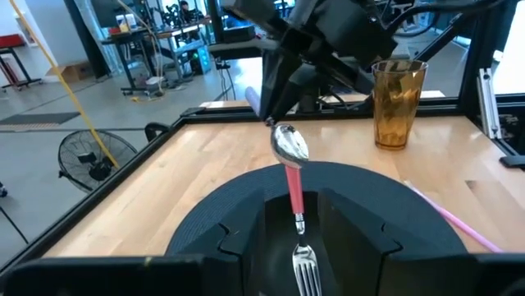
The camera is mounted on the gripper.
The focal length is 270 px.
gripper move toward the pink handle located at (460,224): Right by 248 mm; down by 155 mm; forward by 197 mm.
